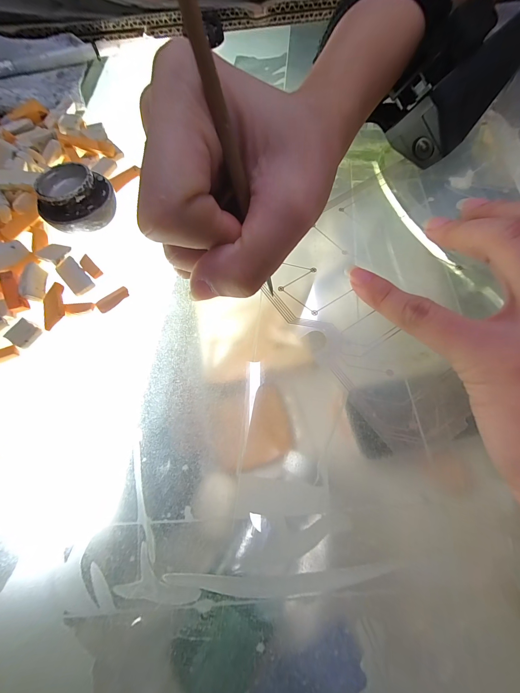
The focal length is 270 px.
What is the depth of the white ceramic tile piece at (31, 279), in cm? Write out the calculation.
Edge pixels: (33, 262), (33, 301)
Real span ≈ 1.9 cm
Span in pixels = 301 - 262 = 39 px
Depth = focal length × real span / span in pixels = 270 × 1.9 / 39 = 13.2 cm
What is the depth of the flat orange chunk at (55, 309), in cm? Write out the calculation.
Edge pixels: (53, 283), (55, 325)
Real span ≈ 1.9 cm
Span in pixels = √((55 - 53)² + (325 - 283)²) = 42 px
Depth = focal length × real span / span in pixels = 270 × 1.9 / 42 = 12.2 cm
